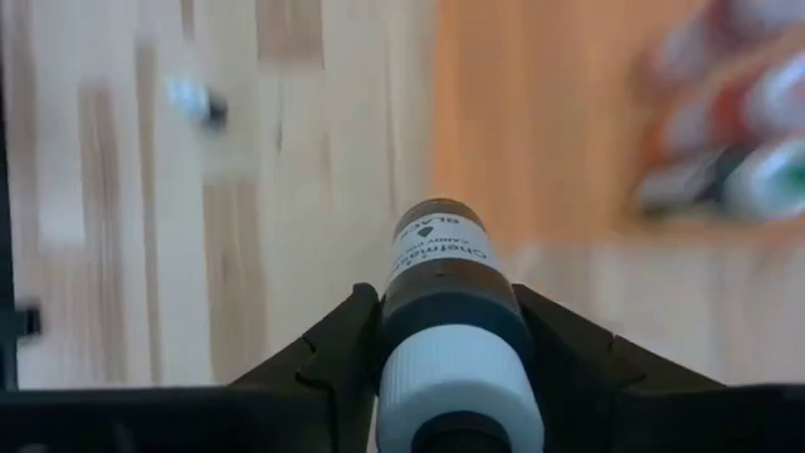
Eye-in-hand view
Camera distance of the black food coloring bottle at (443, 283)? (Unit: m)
Roughly 0.079 m
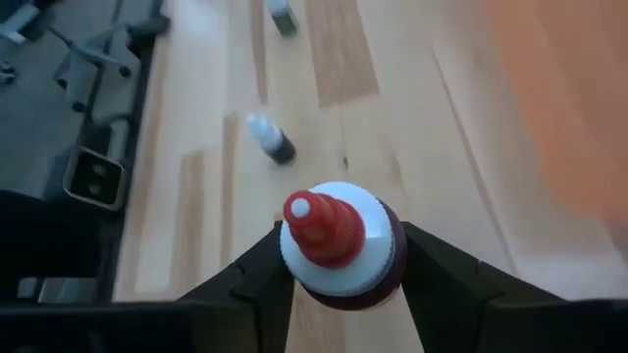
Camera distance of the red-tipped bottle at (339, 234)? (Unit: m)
Roughly 0.072 m
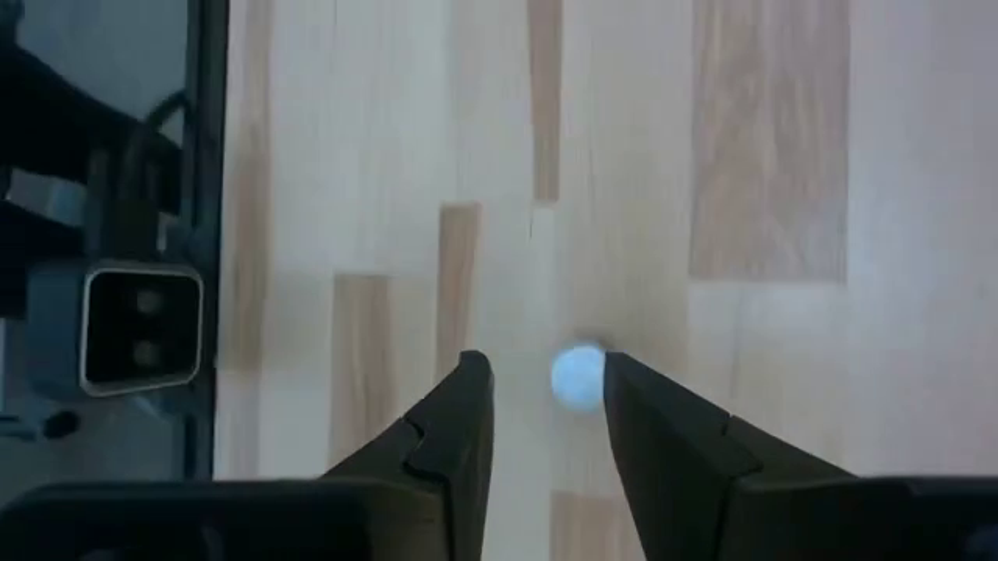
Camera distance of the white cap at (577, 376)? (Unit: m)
Roughly 0.159 m
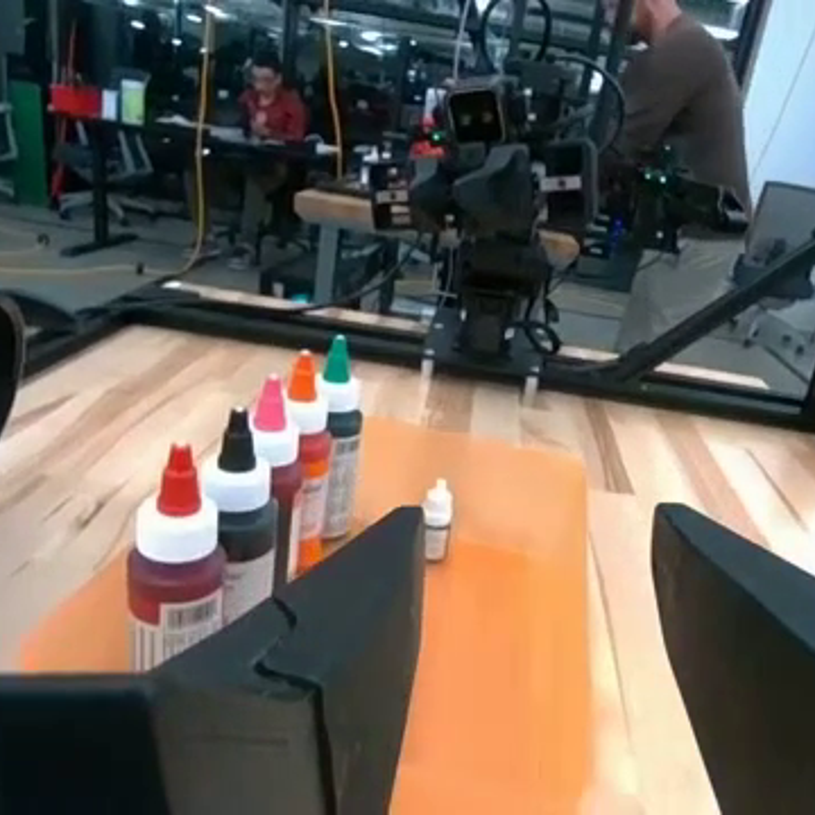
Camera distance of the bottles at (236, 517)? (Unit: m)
Roughly 0.302 m
